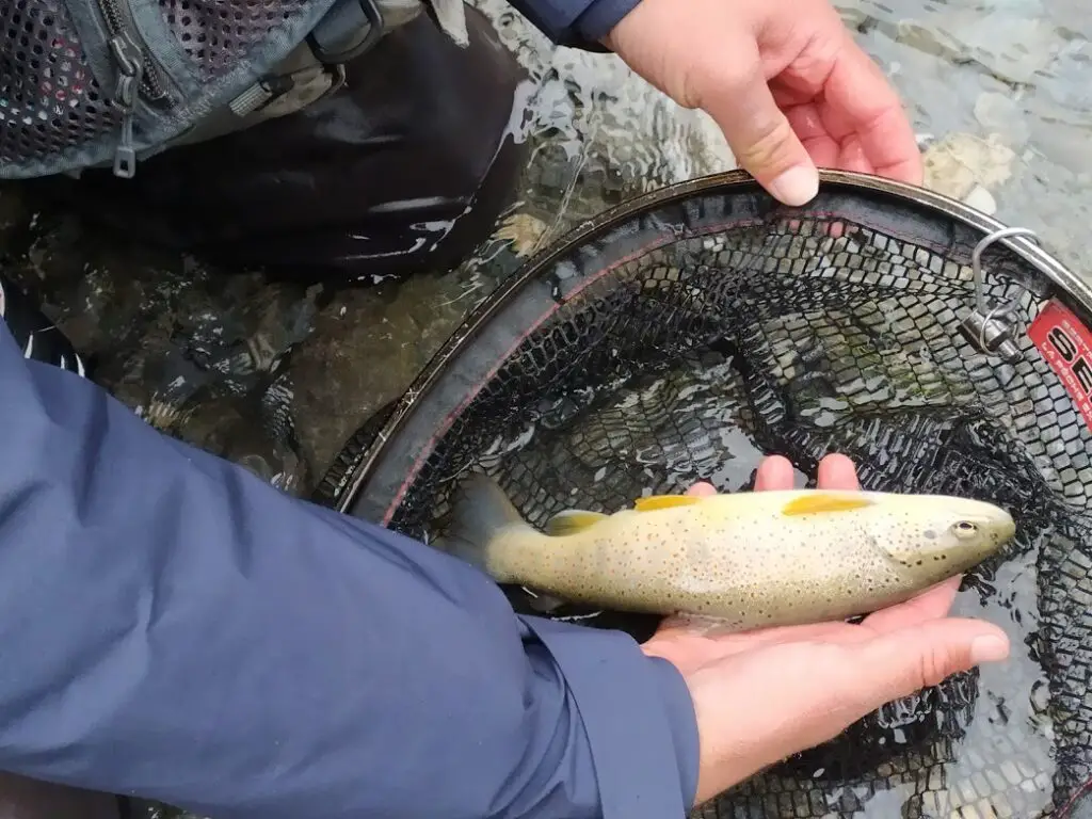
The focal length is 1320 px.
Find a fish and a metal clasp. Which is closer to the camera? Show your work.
Fish: at (732, 551), depth ≈ 65.0 cm
Metal clasp: at (996, 316), depth ≈ 58.7 cm
Compare the depths: 58.7 < 65.0
Closer to the camera: metal clasp
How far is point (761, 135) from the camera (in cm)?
58.6
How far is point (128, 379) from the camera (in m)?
0.783
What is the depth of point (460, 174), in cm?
77.0
